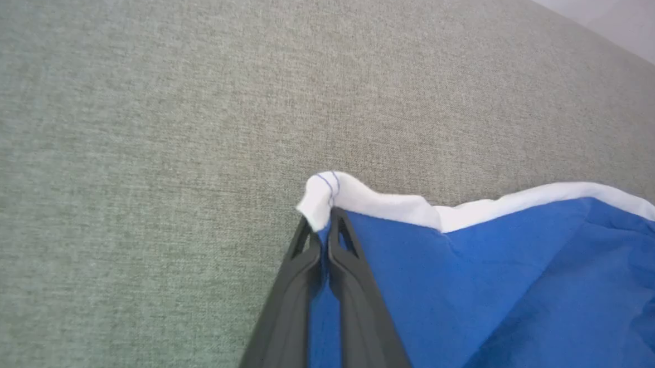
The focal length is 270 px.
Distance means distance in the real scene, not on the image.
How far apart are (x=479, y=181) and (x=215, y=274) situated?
0.498ft

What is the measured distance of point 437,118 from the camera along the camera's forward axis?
16.9 centimetres

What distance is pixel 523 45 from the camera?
0.236 metres

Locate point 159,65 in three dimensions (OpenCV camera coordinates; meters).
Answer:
(-0.082, -0.057, 0.133)

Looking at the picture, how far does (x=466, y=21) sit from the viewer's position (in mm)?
220

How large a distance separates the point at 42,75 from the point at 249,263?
0.412 ft

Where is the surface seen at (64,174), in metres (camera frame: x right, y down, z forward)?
(-0.107, -0.004, 0.111)

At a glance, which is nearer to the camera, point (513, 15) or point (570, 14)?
point (513, 15)

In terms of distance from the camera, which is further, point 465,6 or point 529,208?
point 465,6

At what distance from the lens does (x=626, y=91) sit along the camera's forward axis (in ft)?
0.920

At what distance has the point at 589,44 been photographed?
29.4 cm

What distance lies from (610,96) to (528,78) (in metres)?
0.129

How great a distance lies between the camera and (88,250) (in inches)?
4.22

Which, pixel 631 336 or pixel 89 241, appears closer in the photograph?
pixel 89 241

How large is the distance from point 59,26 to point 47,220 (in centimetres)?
9.6

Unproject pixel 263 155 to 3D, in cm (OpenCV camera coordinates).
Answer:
(-3.0, -1.4, 13.3)

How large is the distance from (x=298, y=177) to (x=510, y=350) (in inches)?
5.07

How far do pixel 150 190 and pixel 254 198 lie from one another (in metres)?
0.043

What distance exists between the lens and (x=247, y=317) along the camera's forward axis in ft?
0.381

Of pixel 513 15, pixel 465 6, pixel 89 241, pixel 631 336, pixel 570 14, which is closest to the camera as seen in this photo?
pixel 89 241

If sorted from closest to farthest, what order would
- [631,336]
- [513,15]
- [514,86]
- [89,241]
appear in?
[89,241] → [631,336] → [514,86] → [513,15]

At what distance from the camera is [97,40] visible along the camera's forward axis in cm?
12.9

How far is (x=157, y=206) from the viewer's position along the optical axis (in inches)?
4.58
